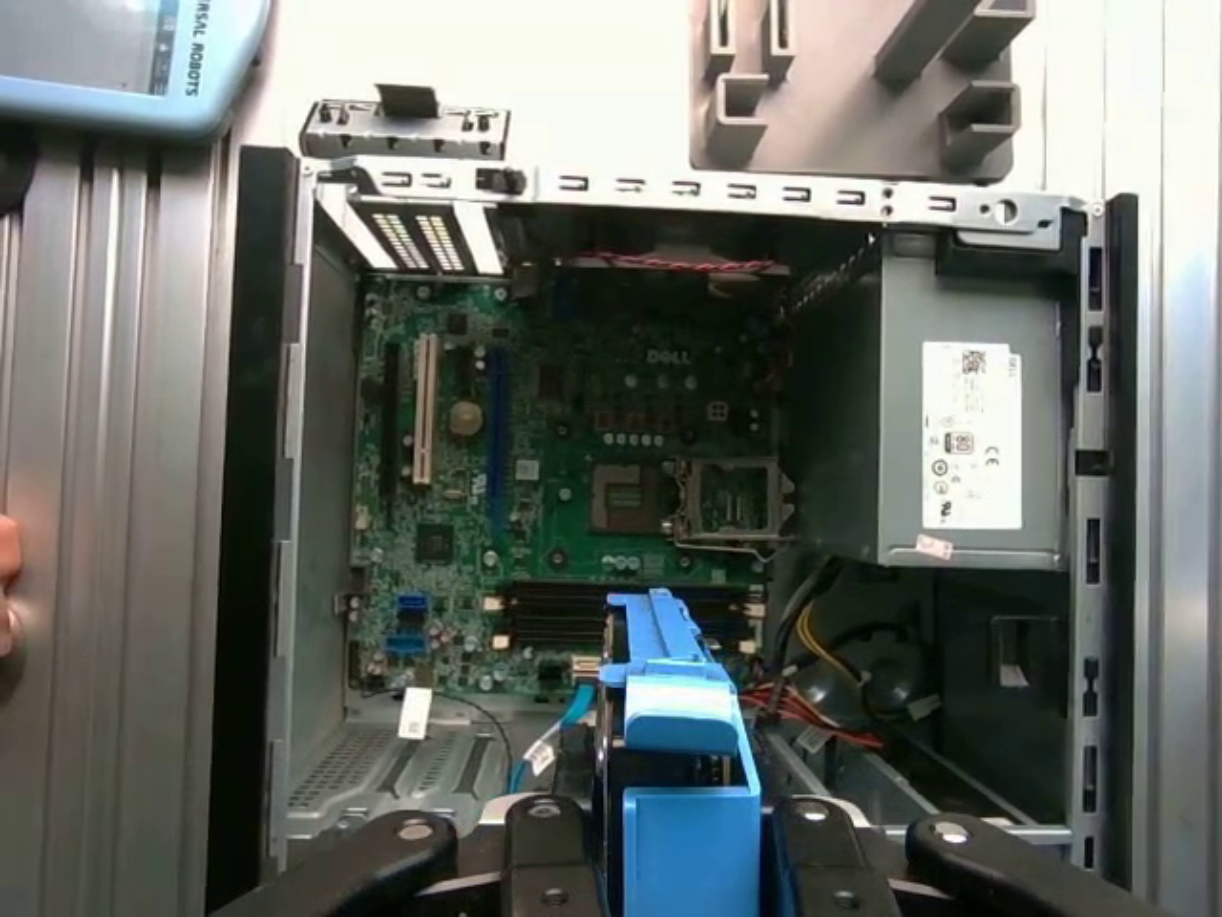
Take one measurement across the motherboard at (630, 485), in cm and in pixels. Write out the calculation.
Real size ~ 24.7 cm
Edges: (355, 472), (788, 494)
Size in the image = sqrt((788 - 355)**2 + (494 - 472)**2) = 434 px
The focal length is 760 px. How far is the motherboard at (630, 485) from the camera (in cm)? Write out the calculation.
Depth = focal length * real size / size in the image = 760 * 24.7 / 434 = 43.3 cm
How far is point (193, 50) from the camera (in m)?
0.424
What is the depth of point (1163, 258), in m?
0.482
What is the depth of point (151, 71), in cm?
42.5
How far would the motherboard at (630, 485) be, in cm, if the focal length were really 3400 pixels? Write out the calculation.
Depth = focal length * real size / size in the image = 3400 * 24.7 / 434 = 193.5 cm
